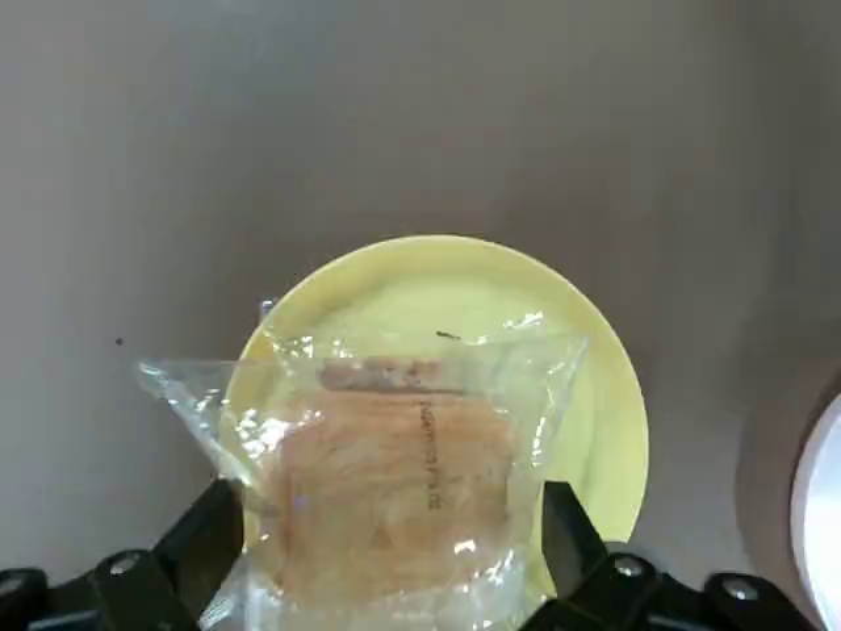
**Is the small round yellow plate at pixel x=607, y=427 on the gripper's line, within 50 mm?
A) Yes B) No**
B

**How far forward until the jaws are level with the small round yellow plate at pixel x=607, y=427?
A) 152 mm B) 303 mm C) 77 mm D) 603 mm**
C

